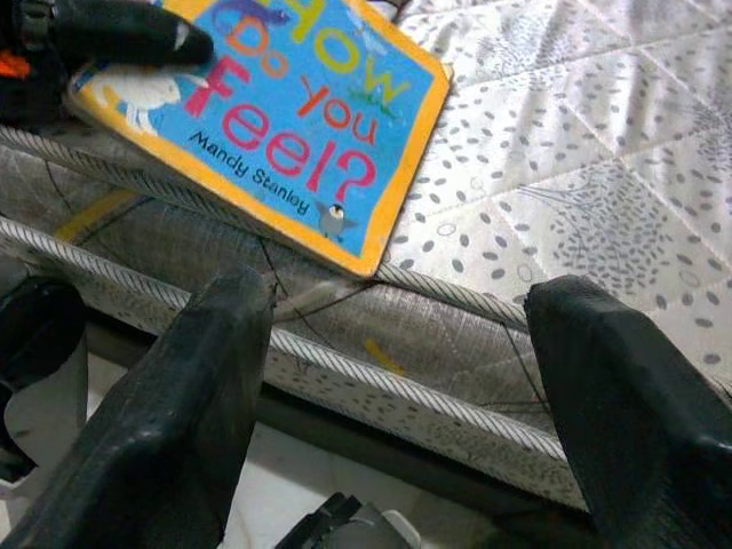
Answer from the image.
Operator: How far away from the viewer does the spot at pixel (412, 310) sit?
[1] 10.0 cm
[2] 40.9 cm
[3] 25.6 cm
[4] 16.0 cm
Robot: [3]
Operator: dist the spot at pixel (412, 310) to the spot at pixel (231, 84)?
[1] 15.7 cm
[2] 11.1 cm
[3] 31.4 cm
[4] 22.2 cm
Robot: [1]
Operator: What's the as-the-crow-flies distance from the spot at pixel (310, 57) to the spot at pixel (667, 18)?
[1] 55.1 cm
[2] 33.4 cm
[3] 90.8 cm
Robot: [2]
Operator: What's the distance to the spot at pixel (231, 84) from the camera position?
[1] 25.1 cm
[2] 12.4 cm
Robot: [1]
Operator: What's the z-distance of the spot at pixel (310, 57) from the camera?
[1] 28.3 cm
[2] 14.0 cm
Robot: [1]
